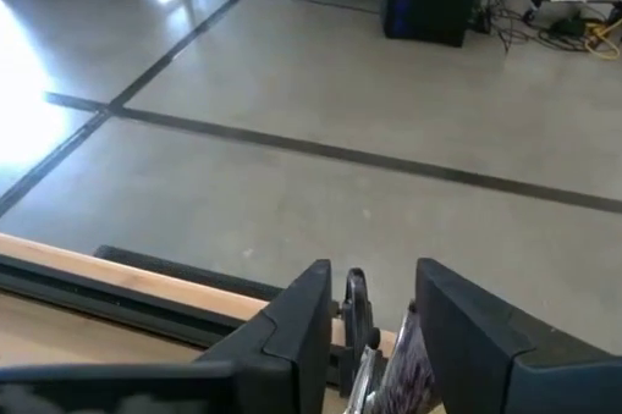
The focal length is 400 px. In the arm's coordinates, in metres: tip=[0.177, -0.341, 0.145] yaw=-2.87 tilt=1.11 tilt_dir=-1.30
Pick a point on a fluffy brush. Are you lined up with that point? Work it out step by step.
Fluffy brush: pixel (407, 399)
Where the gripper would land if lowered vertically: (375, 336)
Error right in the image ≈ 0.008 m
Error up in the image ≈ -0.024 m
Image right, in the arm's axes = (cos(yaw), sin(yaw)) = (cos(-2.87), sin(-2.87)) = (-0.963, -0.268)
Image up, in the arm's axes = (-sin(yaw), cos(yaw)) = (0.268, -0.963)
Move = error right × image right + error up × image up = 0.008 × (-0.963, -0.268) + (-0.024) × (0.268, -0.963) = (-0.014, 0.021) m
Goal = tip + move = (0.177, -0.341) + (-0.014, 0.021) = (0.163, -0.320) m
Length of the move = √((-0.014)² + 0.021²) = 0.025 m
Lined up (within 0.02 m)? 0.025 ≥ 0.02, so no
